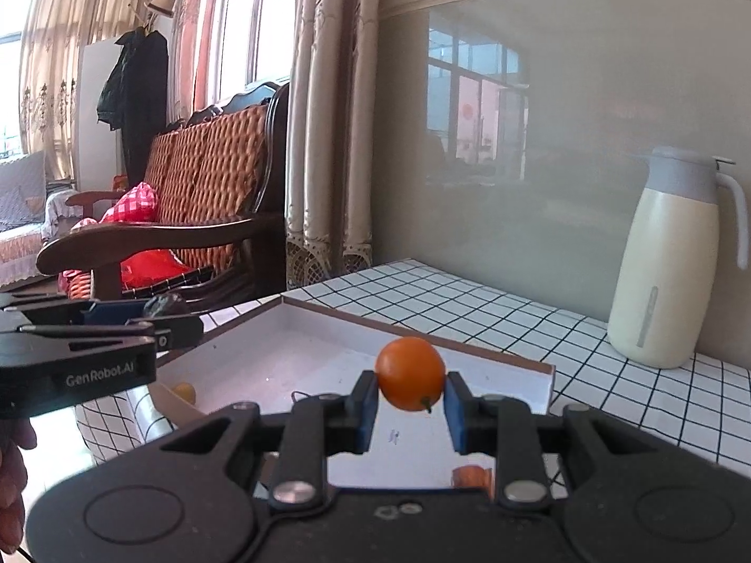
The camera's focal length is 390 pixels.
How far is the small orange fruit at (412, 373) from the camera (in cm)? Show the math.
Actual size ≈ 2.5 cm
Opposite edges: (375, 373), (445, 374)
Size in the image = √((445 − 375)² + (374 − 373)²) = 70 px
Distance from the camera = focal length × actual size ÷ size in the image = 390 × 2.5 ÷ 70 = 13.9 cm
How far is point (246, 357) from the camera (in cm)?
40.8
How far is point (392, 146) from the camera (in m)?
0.791
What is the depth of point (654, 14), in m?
0.393
